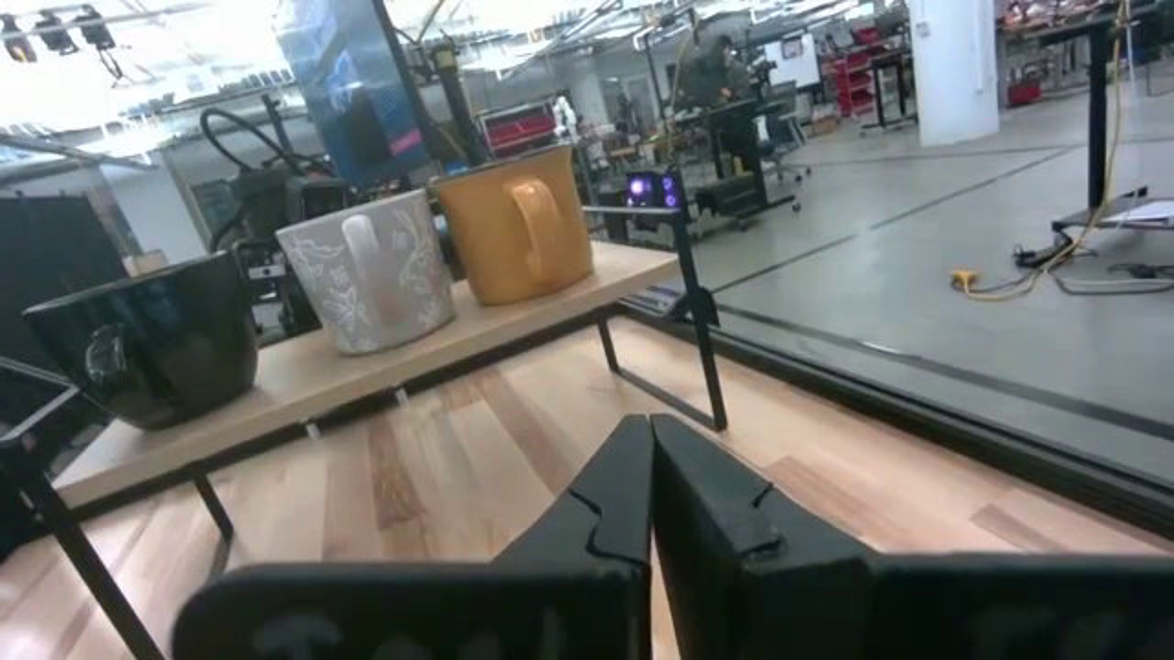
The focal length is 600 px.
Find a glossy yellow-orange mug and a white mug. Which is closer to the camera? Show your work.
Glossy yellow-orange mug: at (510, 204), depth ≈ 39.2 cm
White mug: at (360, 250), depth ≈ 33.4 cm
Comparison: 33.4 < 39.2
Closer: white mug
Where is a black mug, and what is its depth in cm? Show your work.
Pixel: (149, 338)
Opposite edges: (129, 282), (169, 425)
Apparent size = √((169 - 129)² + (425 - 282)²) = 148 px
Physical size ≈ 8.5 cm
Depth = focal length · physical size / apparent size = 600 · 8.5 / 148 = 34.5 cm
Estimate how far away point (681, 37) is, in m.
5.034
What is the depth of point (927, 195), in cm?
426.9
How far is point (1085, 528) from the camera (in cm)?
29.5
